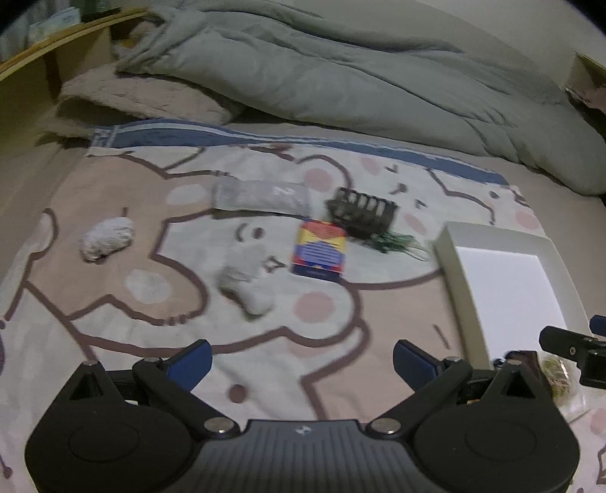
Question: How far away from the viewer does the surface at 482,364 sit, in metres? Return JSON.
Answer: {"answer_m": 0.261}

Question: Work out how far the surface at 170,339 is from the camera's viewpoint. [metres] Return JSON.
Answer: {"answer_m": 0.277}

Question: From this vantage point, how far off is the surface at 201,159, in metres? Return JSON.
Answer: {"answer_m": 0.444}

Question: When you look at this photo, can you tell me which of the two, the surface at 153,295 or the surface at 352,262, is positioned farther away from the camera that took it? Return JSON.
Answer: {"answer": "surface at 352,262"}

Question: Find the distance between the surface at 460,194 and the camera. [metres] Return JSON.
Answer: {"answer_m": 0.468}

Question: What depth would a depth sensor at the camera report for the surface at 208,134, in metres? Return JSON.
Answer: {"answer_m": 0.480}

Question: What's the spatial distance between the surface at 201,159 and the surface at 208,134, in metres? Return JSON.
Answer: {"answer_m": 0.079}

